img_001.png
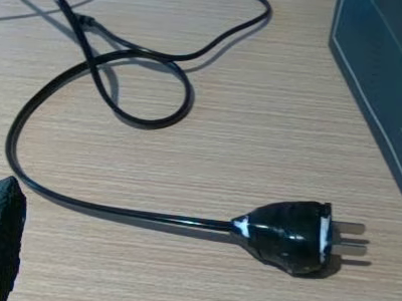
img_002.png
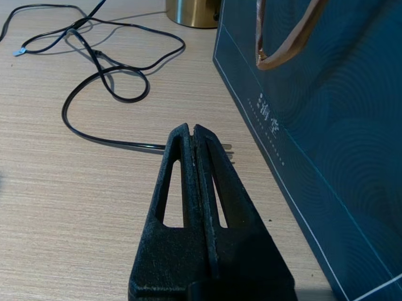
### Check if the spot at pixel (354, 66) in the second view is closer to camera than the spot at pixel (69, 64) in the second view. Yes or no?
yes

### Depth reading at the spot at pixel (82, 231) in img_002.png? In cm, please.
24

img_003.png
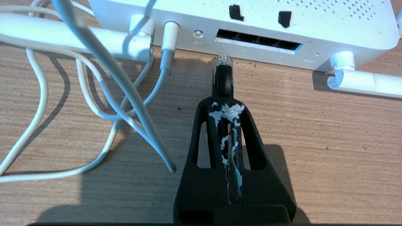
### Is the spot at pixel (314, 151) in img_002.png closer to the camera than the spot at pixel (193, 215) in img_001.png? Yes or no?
yes

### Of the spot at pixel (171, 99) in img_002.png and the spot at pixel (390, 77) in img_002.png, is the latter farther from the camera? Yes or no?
no

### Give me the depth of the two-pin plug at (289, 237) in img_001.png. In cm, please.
28

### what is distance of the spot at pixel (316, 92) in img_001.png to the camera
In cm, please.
40

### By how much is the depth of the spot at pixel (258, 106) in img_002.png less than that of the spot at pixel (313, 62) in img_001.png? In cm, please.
11

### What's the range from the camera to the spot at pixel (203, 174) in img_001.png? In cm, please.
34

